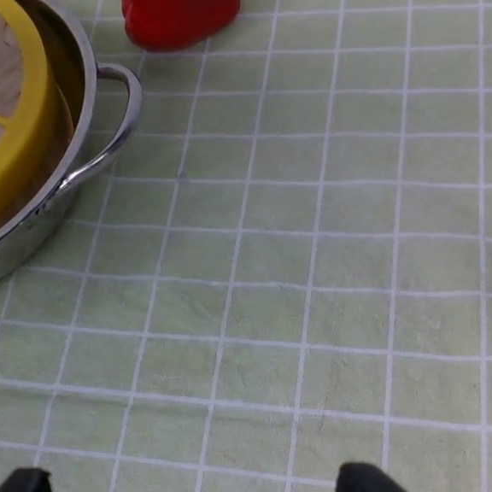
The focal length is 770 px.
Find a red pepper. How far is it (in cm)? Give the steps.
Pixel: (167, 32)
Endpoints: (125, 25), (226, 25)
Span in pixels = 226 - 125 = 101 px
True span ≈ 7.7 cm
Distance from the camera = focal length × true span / span in pixels = 770 × 7.7 / 101 = 58.7 cm
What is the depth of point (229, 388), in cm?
45.1
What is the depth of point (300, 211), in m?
0.498
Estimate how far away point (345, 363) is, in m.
0.443
